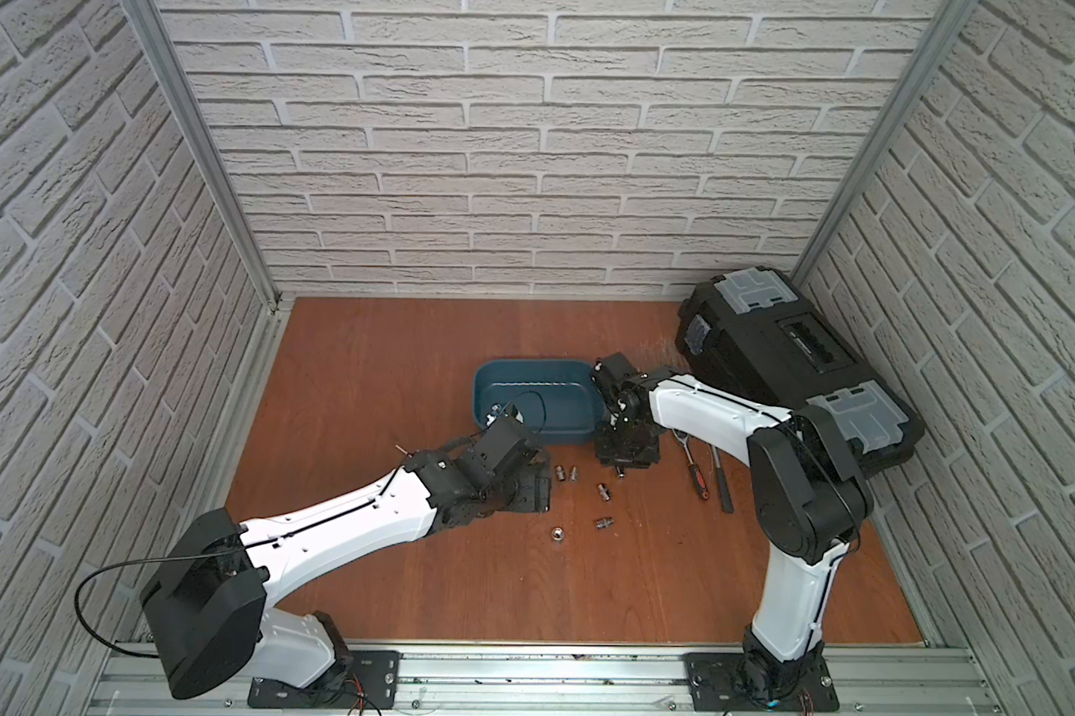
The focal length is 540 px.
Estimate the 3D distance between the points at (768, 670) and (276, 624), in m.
0.574
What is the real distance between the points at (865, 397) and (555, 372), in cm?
52.0
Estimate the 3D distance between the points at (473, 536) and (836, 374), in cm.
65.7
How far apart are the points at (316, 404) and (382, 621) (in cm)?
42.8
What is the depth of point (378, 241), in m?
1.152
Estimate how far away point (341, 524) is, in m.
0.491
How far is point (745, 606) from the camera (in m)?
0.825
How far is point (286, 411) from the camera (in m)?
1.049
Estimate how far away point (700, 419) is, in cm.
62.9
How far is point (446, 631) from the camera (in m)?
0.803
